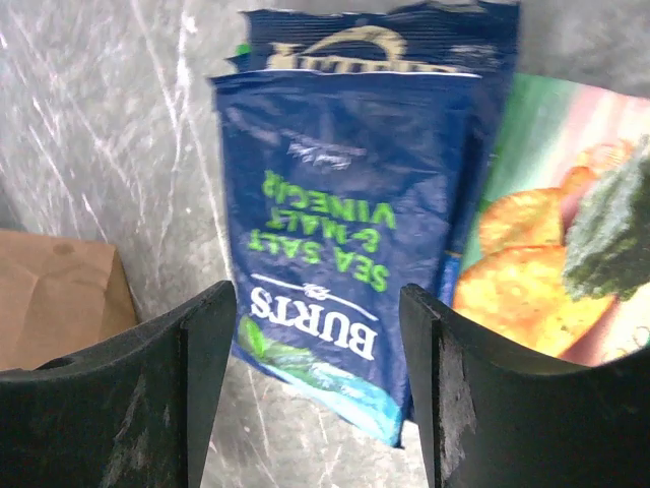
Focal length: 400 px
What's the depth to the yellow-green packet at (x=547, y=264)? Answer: 16.5cm
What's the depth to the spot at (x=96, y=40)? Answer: 33.5cm
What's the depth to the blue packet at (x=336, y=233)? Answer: 19.6cm
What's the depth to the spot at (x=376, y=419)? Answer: 21.5cm
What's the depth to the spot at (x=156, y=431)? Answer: 8.2cm
